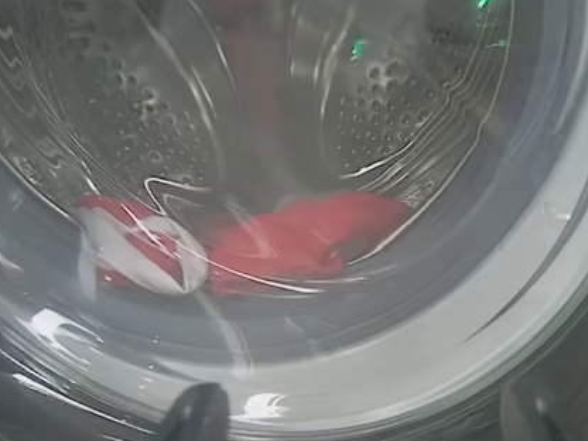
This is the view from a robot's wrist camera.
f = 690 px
<question>Looking at this photo, is the spot at pixel column 546, row 12 or the spot at pixel column 375, row 273 farther from where the picture was taken? Answer in JSON.</question>
<answer>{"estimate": "spot at pixel column 375, row 273"}</answer>
<question>Looking at this photo, is the spot at pixel column 546, row 36 or the spot at pixel column 180, row 293 farther from where the picture was taken? Answer in JSON.</question>
<answer>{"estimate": "spot at pixel column 180, row 293"}</answer>
<question>From the spot at pixel column 546, row 36, how far is the spot at pixel column 417, row 9? [millimeters] Answer in JSON.</question>
<answer>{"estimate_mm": 64}</answer>
<question>does the spot at pixel column 417, row 9 exceed 600 mm in distance from the camera
Answer in JSON.</question>
<answer>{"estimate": false}</answer>
<question>So how far is the spot at pixel column 375, row 273 from the spot at pixel column 204, row 307? [millimeters] Answer in JSON.</question>
<answer>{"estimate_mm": 98}</answer>
<question>How far away does the spot at pixel column 469, row 222 sit from the point where this was shot? [millimeters] Answer in JSON.</question>
<answer>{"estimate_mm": 365}</answer>
<question>I'd like the distance from the camera to the spot at pixel column 204, row 307. [millimeters] Answer in JSON.</question>
<answer>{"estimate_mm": 386}</answer>
